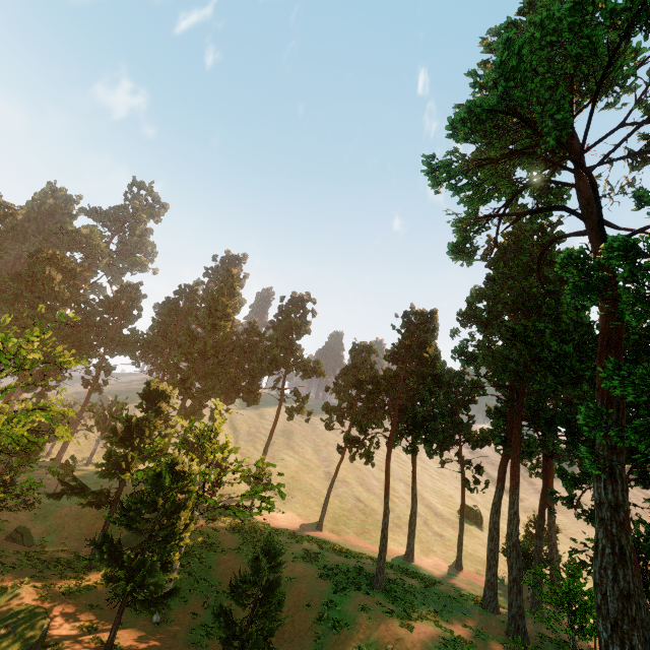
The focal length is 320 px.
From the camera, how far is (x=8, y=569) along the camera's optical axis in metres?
19.8

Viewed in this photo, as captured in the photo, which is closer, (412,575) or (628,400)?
(628,400)

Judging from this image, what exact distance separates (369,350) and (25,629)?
124 ft

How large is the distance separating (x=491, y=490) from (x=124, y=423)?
81198 mm

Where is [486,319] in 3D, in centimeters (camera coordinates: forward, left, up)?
(3178, -1584, 55)

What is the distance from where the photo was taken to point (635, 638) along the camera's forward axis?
12055mm

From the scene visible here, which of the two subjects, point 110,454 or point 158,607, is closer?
point 158,607

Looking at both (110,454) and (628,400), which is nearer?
(628,400)

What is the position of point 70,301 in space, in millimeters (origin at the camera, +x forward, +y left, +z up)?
(50281, 39361, 3693)

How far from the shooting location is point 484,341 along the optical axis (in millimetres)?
33094

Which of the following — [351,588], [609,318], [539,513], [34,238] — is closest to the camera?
[609,318]

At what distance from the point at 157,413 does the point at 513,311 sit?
33842 mm

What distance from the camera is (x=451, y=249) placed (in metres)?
25.3

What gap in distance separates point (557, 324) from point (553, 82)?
19.2 m

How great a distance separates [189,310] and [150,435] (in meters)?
32.7

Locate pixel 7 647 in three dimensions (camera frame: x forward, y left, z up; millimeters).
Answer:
(12992, 12688, -12891)

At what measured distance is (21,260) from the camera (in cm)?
6781

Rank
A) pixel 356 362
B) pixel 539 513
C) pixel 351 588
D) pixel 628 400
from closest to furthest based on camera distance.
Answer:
pixel 628 400 < pixel 351 588 < pixel 539 513 < pixel 356 362

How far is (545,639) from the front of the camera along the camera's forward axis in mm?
22781

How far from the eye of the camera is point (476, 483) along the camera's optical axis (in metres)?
38.2

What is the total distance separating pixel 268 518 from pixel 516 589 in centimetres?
2386

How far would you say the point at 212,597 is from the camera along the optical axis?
21453 mm

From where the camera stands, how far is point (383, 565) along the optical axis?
24.1m
